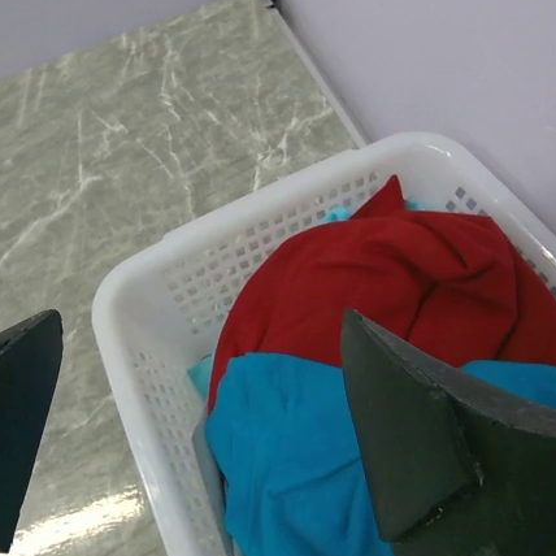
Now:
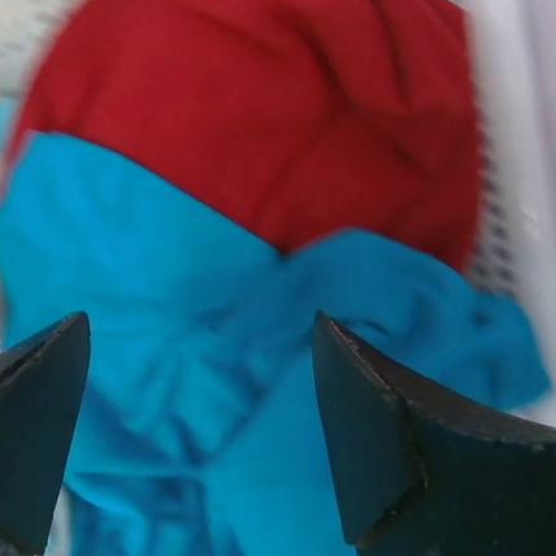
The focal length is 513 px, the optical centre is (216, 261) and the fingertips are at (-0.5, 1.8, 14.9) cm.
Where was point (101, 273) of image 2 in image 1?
[289, 439]
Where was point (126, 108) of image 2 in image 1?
[287, 327]
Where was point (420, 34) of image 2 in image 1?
[460, 231]
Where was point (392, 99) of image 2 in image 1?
[457, 267]
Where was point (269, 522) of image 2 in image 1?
out of view
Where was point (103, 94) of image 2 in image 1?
[270, 324]
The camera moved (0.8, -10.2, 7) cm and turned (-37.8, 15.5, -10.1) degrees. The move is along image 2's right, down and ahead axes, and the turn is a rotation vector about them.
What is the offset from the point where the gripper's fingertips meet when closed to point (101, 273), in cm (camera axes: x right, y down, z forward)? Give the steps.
Same point in image 1: (289, 439)
Lens distortion: small
Corrected for the turn = (289, 439) rotated by (37.8, -15.5, 10.1) degrees = (144, 85)
Shift in y = 85 - 273 = -188 px
Pixels from centre = 85 - 261 = -176 px
Depth = (focal length * move down - pixels from centre * move ahead) / shift = (513 * (-10.2) - (-176) * 7) / (-188) = (-5232.6 - (-1232)) / (-188) = -4000.6 / (-188) = 21.3 cm
Right of the camera = (x - centre x) * depth / focal length = (101 - 216) * 21.3 / 513 = -4.8 cm
Down from the camera = (y - centre y) * depth / focal length = (273 - 261) * 21.3 / 513 = 0.5 cm
Offset = (right, down, depth) - fingertips = (-4.8, 0.5, 21.3) - (-0.5, 1.8, 14.9) = (-4.3, -1.3, 6.4) cm
Between the fingers? no
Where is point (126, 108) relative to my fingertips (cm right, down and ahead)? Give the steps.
Same point in image 1: (287, 327)
Lens distortion: small
Corrected for the turn = (287, 327) rotated by (37.8, -15.5, 10.1) degrees = (162, -41)
Shift in y = -41 - 108 = -149 px
Pixels from centre = -41 - 261 = -302 px
Depth = (focal length * move down - pixels from centre * move ahead) / shift = (513 * (-10.2) - (-302) * 7) / (-149) = (-5232.6 - (-2114)) / (-149) = -3118.6 / (-149) = 20.9 cm
Right of the camera = (x - centre x) * depth / focal length = (126 - 216) * 20.9 / 513 = -3.7 cm
Down from the camera = (y - centre y) * depth / focal length = (108 - 261) * 20.9 / 513 = -6.2 cm
Offset = (right, down, depth) - fingertips = (-3.7, -6.2, 20.9) - (-0.5, 1.8, 14.9) = (-3.2, -8.0, 6.0) cm
Between the fingers? no
